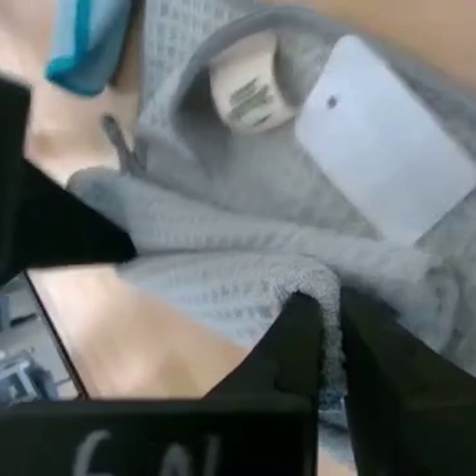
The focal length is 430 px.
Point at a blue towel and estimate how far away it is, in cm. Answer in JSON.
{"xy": [90, 24], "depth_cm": 19.8}
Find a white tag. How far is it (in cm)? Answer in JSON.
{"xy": [381, 147], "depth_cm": 11.9}
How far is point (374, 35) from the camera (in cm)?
11.6
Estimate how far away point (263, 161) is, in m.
0.154
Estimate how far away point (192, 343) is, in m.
0.232
